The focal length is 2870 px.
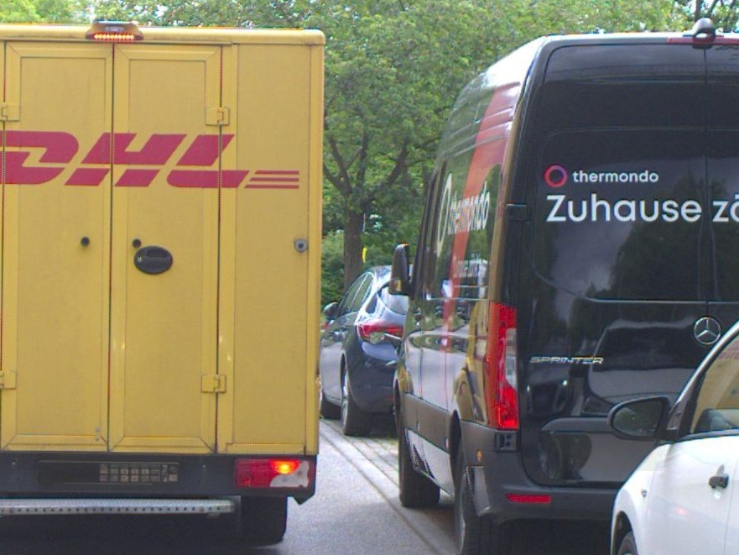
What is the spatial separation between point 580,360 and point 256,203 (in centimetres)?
184

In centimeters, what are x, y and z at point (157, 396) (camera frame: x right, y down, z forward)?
(-102, 57, 1377)

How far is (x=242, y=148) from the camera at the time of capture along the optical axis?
45.3 feet

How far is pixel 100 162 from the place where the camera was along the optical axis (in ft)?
45.1

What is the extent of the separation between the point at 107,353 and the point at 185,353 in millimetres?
375

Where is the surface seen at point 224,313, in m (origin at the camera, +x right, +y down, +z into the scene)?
(-0.70, 0.17, 13.83)

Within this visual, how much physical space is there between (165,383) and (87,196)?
966 millimetres

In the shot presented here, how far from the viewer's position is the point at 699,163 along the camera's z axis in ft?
42.2

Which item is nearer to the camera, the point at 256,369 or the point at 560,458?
the point at 560,458

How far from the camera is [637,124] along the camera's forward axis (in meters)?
13.0

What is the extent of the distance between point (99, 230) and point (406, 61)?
2223 centimetres

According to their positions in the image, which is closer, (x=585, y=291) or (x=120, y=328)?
(x=585, y=291)

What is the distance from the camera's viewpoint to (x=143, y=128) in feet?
45.2

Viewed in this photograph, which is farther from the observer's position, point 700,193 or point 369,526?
point 369,526

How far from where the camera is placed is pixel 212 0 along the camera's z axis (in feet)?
121

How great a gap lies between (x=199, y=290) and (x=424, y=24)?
71.8 feet

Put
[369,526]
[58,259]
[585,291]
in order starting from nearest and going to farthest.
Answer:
[585,291]
[58,259]
[369,526]

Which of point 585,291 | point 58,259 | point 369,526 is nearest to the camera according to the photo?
point 585,291

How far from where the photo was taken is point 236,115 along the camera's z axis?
1380cm

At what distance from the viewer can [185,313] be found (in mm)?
13807

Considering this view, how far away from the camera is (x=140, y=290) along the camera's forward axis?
13.8 meters

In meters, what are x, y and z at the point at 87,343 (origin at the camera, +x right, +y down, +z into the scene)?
(-1.35, 0.32, 13.78)

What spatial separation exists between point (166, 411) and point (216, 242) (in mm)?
842
